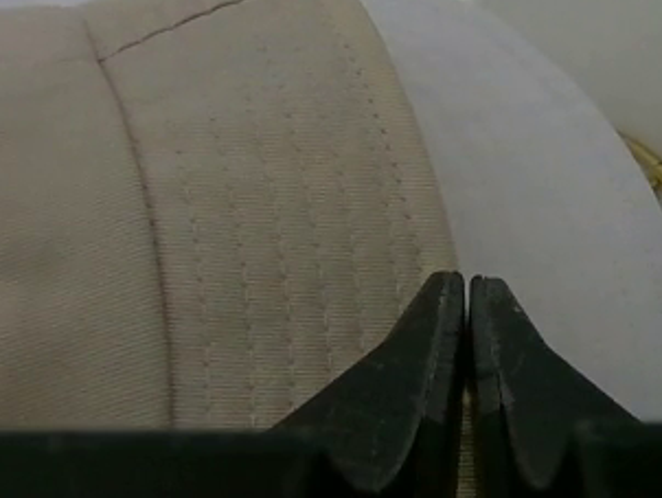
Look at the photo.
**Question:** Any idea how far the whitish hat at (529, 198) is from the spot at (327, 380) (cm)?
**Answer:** 5.2cm

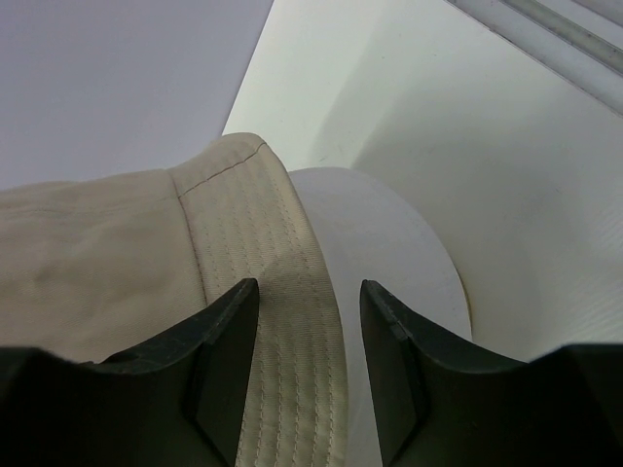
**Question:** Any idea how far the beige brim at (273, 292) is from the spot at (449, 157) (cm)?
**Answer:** 20.7cm

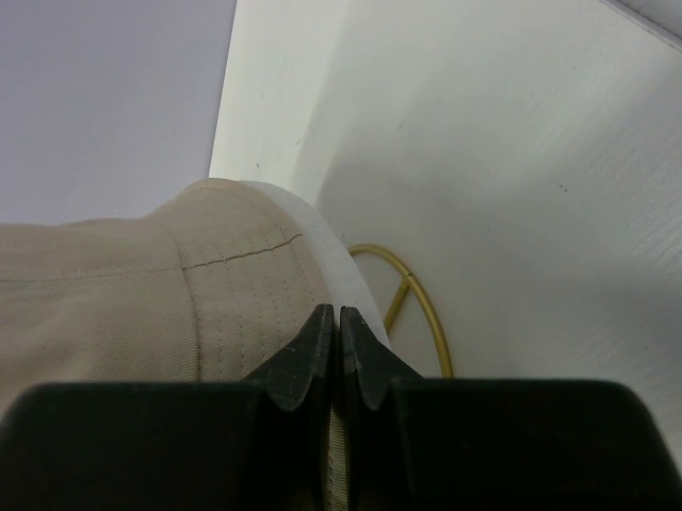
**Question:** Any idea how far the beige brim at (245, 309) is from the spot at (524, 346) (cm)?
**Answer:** 11.0cm

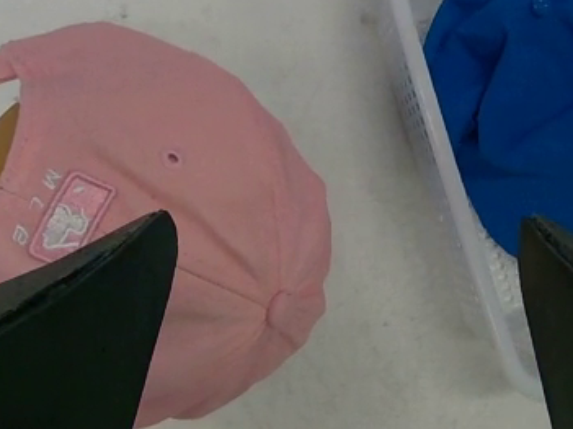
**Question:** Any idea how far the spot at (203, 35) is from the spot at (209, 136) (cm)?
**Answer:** 26.3cm

